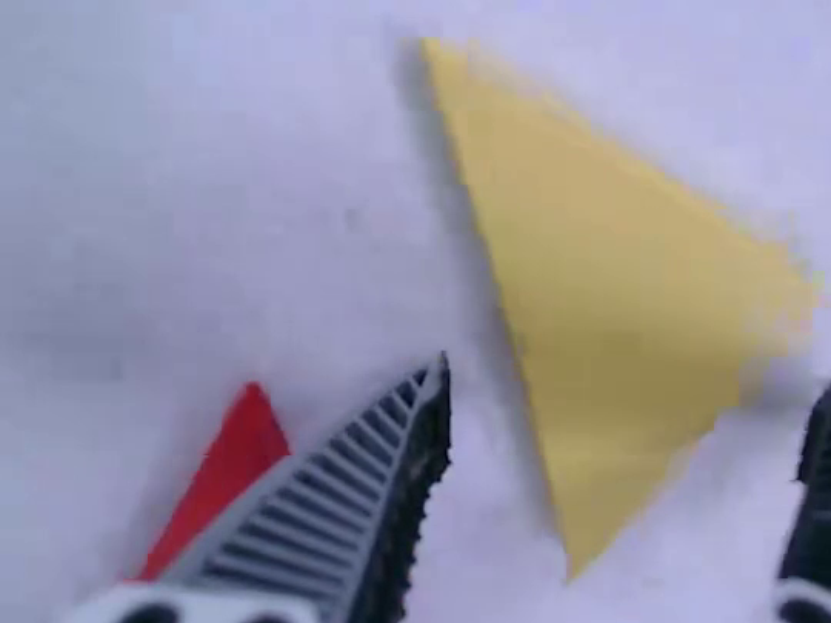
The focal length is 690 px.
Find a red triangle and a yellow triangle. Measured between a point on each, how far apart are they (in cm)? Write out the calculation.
Red triangle: pixel (248, 446), depth ~ 12.2 cm
Yellow triangle: pixel (644, 305), depth ~ 11.3 cm
Offset in the image plane ~ 7.2 cm
Depth offset = 12.2 - 11.3 = 0.9 cm
Straight-line distance = sqrt(offset in the image plane**2 + depth offset**2) = sqrt(7.2**2 + 0.9**2) = 7.3 cm
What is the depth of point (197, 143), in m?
0.107
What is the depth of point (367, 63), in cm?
10.1
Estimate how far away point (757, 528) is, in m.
0.129
